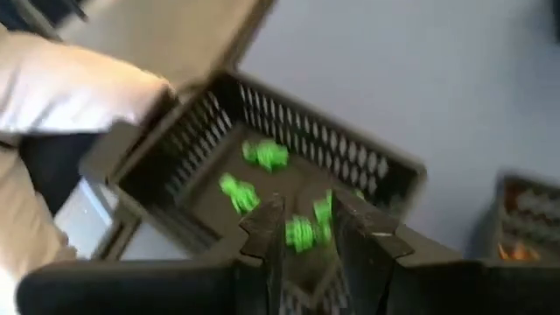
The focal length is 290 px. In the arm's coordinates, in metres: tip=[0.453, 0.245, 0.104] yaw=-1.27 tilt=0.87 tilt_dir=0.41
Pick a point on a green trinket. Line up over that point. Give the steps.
Green trinket: pixel (300, 232)
Spot straight below the gripper: (312, 252)
Error right in the image ≈ -0.007 m
Error up in the image ≈ 0.012 m
Image right, in the arm's axes = (cos(yaw), sin(yaw)) = (cos(-1.27), sin(-1.27)) = (0.296, -0.955)
Image up, in the arm's axes = (-sin(yaw), cos(yaw)) = (0.955, 0.296)
Move = error right · image right + error up · image up = -0.007 · (0.296, -0.955) + 0.012 · (0.955, 0.296) = (0.009, 0.010) m
Goal = tip + move = (0.453, 0.245) + (0.009, 0.010) = (0.462, 0.255) m
Distance to move = √(0.009² + 0.010²) = 0.013 m
Lined up before moving (within 0.02 m)? 0.013 < 0.02, so yes
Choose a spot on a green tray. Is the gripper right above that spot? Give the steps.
Green tray: pixel (305, 131)
Spot straight below the gripper: (312, 252)
Error right in the image ≈ 0.000 m
Error up in the image ≈ 0.071 m
Image right, in the arm's axes = (cos(yaw), sin(yaw)) = (cos(-1.27), sin(-1.27)) = (0.296, -0.955)
Image up, in the arm's axes = (-sin(yaw), cos(yaw)) = (0.955, 0.296)
Move = error right · image right + error up · image up = 0.000 · (0.296, -0.955) + 0.071 · (0.955, 0.296) = (0.068, 0.021) m
Goal = tip + move = (0.453, 0.245) + (0.068, 0.021) = (0.521, 0.266) m
Distance to move = √(0.068² + 0.021²) = 0.071 m
Lined up (within 0.02 m)? 0.071 ≥ 0.02, so no
